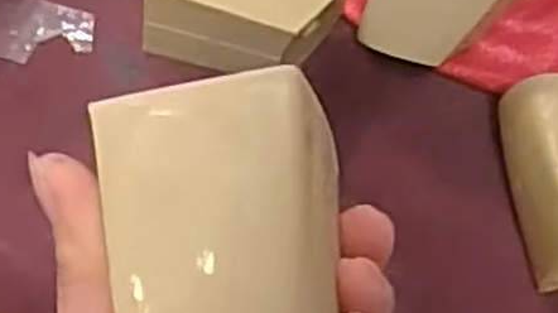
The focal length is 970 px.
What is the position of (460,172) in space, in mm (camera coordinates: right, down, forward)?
(76, 6, 412)

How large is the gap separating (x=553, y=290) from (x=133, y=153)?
0.758 ft

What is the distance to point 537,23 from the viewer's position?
0.440 m

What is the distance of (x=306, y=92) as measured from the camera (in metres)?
0.234

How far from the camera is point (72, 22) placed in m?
0.437

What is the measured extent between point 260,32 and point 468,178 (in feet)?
0.353

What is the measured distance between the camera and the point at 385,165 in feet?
1.342

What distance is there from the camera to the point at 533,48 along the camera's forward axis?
0.439 meters

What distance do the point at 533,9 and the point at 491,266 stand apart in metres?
0.125

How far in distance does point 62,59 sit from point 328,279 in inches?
9.21

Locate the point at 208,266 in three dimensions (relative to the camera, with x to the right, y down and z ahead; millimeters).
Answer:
(-16, 25, 217)

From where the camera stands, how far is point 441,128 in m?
0.419

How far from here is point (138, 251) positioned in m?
0.222

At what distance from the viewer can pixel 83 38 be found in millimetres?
434

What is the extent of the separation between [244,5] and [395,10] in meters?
0.063

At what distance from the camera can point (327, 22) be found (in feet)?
1.392

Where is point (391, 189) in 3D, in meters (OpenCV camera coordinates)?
(0.047, 0.014, 0.404)

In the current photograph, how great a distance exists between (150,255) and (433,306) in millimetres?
197
